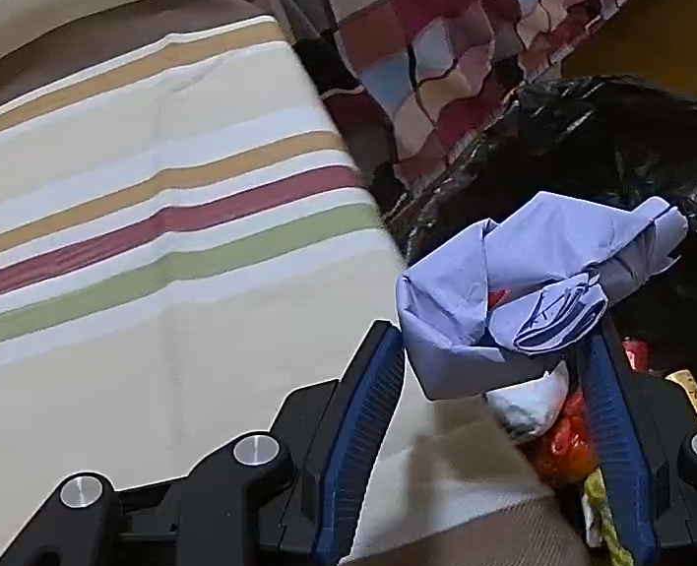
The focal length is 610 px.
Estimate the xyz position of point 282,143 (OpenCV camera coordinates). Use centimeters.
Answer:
(-2.5, -4.9, 21.3)

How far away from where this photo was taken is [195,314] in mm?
174

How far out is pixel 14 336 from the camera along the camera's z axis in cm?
18.3

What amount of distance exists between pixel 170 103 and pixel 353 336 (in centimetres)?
14.1

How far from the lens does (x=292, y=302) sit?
0.171m

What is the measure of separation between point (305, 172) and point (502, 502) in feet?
0.405

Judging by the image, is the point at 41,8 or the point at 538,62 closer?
the point at 41,8

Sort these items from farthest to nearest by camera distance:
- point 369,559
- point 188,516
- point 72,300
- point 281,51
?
point 281,51 → point 72,300 → point 369,559 → point 188,516

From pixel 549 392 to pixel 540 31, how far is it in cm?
60.7

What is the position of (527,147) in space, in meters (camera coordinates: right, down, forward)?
(0.091, -0.069, 0.295)

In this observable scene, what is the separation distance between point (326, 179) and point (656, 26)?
137.7 cm

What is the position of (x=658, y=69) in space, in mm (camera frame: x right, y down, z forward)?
(664, -457, 1125)

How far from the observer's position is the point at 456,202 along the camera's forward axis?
0.281 m

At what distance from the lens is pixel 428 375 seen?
11.5cm

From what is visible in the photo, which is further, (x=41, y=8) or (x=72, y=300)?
(x=41, y=8)

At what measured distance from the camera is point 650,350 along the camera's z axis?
32.4 cm

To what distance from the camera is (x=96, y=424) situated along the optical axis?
0.158 meters

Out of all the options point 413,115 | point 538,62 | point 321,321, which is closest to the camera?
point 321,321

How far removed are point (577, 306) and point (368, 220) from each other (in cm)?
9.0

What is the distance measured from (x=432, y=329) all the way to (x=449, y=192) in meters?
0.176

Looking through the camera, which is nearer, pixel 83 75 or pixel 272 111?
pixel 272 111

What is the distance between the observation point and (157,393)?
0.161 m

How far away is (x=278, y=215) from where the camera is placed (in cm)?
19.2
